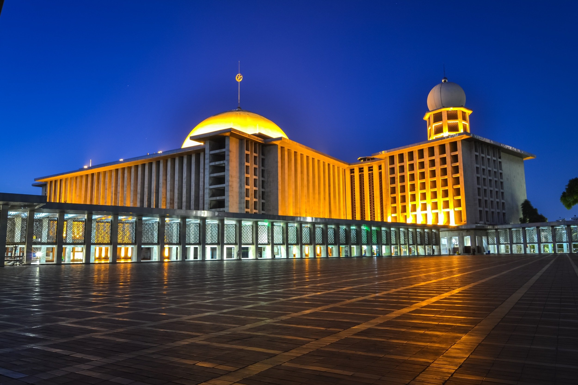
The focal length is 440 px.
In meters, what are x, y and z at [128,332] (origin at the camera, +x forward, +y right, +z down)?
(5.71, -2.06, 1.80)

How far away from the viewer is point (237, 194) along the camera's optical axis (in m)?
59.1

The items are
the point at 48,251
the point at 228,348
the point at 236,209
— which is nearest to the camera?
the point at 228,348

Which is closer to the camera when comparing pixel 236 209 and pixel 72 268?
pixel 72 268

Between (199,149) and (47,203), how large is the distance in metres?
35.0

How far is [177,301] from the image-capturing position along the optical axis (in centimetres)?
893

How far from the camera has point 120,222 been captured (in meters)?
35.7

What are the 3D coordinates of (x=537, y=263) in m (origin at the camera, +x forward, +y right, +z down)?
(26.00, 14.57, 4.17)

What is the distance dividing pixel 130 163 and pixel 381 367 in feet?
237

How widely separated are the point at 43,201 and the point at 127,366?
83.1 ft

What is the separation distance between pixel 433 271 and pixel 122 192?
210ft

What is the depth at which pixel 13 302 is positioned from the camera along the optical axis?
28.9 ft

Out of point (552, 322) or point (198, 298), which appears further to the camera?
point (198, 298)

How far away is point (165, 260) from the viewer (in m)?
38.2

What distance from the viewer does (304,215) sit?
67.1 metres

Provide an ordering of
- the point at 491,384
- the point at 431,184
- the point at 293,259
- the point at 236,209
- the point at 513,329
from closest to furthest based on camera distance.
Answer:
the point at 491,384 < the point at 513,329 < the point at 293,259 < the point at 236,209 < the point at 431,184

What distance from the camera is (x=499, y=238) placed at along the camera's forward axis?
70.1 metres

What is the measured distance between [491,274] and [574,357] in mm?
13088

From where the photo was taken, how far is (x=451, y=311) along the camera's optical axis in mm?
7266

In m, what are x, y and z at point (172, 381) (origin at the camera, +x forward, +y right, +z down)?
(3.64, -0.96, 1.55)

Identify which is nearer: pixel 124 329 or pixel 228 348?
pixel 228 348

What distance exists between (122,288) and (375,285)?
6.89 meters

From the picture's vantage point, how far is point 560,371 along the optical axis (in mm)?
3814
